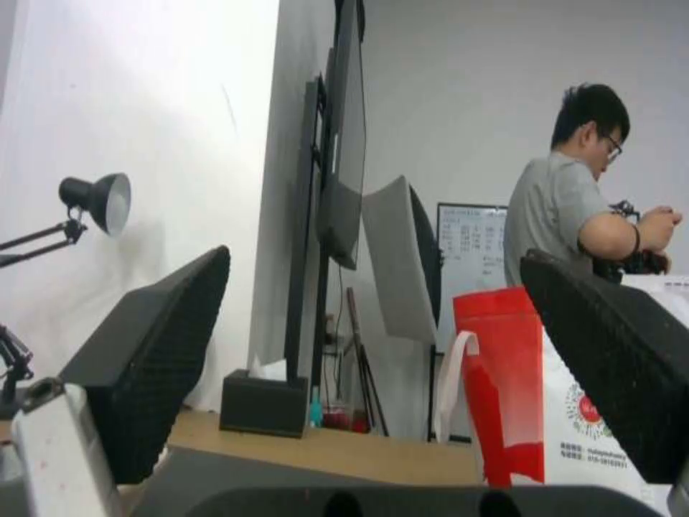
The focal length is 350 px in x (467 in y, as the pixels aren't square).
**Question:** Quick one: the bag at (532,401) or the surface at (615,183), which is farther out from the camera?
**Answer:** The surface at (615,183)

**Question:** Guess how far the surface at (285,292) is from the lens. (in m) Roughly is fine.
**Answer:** 1.23 m

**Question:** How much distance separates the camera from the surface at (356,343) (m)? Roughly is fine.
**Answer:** 2.86 m

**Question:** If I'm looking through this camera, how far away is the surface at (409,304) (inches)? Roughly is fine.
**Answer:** 77 in

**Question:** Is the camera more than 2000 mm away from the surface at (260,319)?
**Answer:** No

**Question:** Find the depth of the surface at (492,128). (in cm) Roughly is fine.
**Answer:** 312 cm

